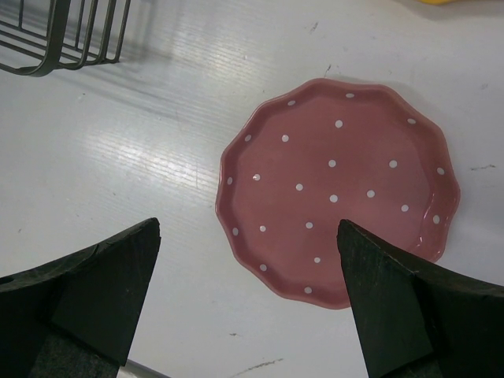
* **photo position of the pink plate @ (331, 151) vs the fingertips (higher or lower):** Higher
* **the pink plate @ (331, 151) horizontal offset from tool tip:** Right by 6.7 centimeters
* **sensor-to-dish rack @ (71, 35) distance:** 28.7 centimeters
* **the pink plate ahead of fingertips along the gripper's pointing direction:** 11.1 centimeters
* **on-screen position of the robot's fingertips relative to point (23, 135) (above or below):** Below
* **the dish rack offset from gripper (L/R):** Left by 17.2 centimeters
